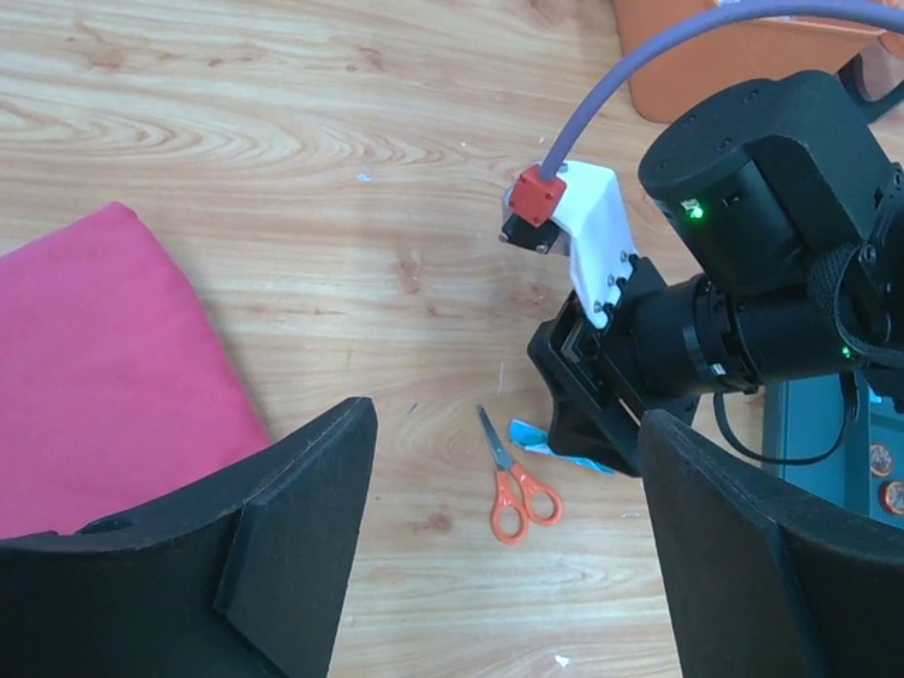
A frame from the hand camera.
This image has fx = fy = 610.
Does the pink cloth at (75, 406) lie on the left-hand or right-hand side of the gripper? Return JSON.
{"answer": "left"}

